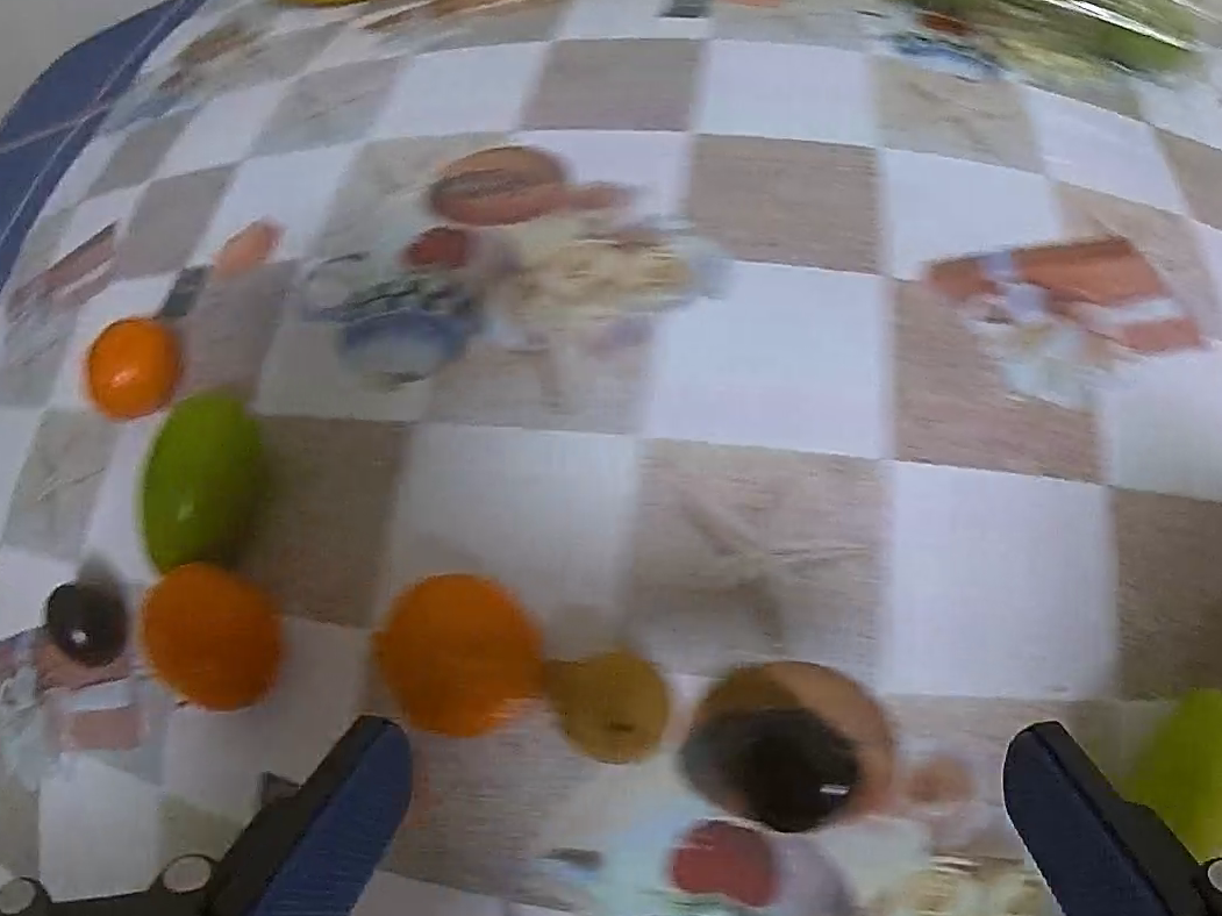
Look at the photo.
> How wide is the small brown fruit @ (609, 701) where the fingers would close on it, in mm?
26 millimetres
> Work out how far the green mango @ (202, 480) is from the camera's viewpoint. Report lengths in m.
0.161 metres
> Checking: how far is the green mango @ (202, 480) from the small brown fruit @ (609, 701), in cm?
12.8 centimetres
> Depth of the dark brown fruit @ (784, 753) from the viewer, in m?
0.145 metres
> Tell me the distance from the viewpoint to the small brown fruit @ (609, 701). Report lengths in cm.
14.6 centimetres
